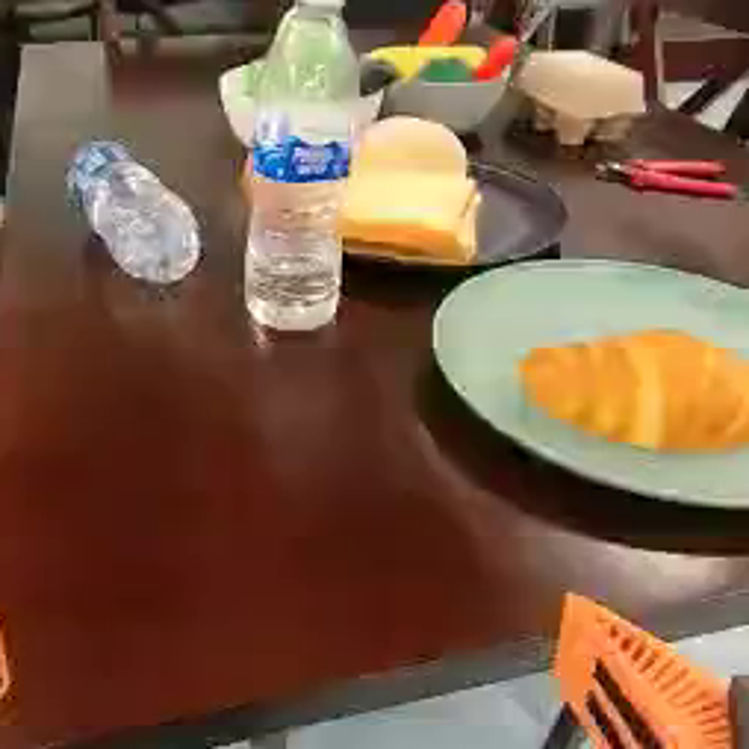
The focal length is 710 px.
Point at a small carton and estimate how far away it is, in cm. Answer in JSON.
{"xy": [579, 95], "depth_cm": 74.6}
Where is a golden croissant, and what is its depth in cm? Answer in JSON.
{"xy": [664, 393], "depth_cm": 36.2}
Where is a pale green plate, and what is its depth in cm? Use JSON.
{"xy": [490, 361], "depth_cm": 42.7}
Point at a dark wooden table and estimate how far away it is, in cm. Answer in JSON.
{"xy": [169, 535], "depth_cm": 32.7}
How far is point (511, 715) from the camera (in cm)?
102.0
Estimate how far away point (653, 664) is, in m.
0.145
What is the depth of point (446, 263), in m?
0.521
